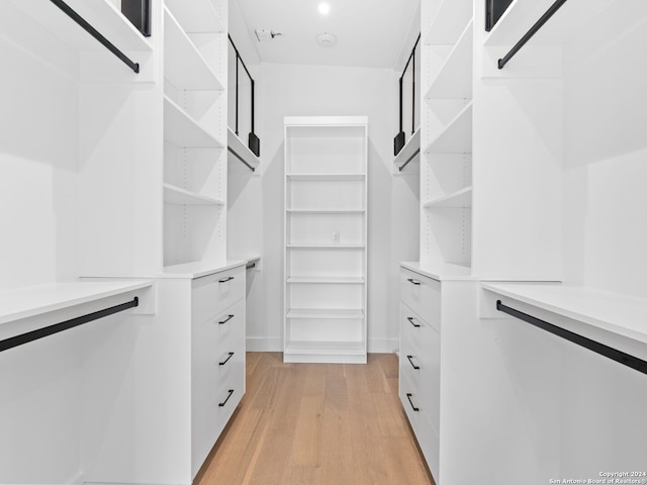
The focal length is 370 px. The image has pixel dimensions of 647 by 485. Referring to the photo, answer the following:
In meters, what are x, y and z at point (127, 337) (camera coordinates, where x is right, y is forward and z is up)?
(-0.76, 1.45, -0.37)

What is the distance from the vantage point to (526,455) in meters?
1.41

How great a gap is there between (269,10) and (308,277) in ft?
6.85

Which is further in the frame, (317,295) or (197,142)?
(317,295)

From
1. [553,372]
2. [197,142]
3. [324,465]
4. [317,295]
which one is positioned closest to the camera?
[553,372]

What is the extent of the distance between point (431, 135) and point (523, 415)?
1.52 meters

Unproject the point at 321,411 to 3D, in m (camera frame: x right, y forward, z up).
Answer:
(-0.01, 2.23, -1.01)

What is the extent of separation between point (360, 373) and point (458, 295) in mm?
1681

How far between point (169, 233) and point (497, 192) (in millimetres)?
1787

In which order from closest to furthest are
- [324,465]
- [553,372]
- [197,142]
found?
[553,372], [324,465], [197,142]

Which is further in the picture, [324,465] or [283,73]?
[283,73]

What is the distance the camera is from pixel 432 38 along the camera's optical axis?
220 centimetres

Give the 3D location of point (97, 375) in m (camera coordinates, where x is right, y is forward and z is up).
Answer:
(-0.88, 1.44, -0.52)

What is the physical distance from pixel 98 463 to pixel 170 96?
1901 mm

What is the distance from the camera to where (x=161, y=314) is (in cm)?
146

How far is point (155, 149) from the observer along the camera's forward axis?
4.84 ft

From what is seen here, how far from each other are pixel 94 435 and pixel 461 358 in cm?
145

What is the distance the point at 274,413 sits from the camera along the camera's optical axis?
2193 mm

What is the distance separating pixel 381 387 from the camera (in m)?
2.62

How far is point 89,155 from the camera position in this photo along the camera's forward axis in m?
1.48

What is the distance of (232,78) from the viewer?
298 centimetres

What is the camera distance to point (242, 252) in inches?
135

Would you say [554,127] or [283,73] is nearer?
[554,127]
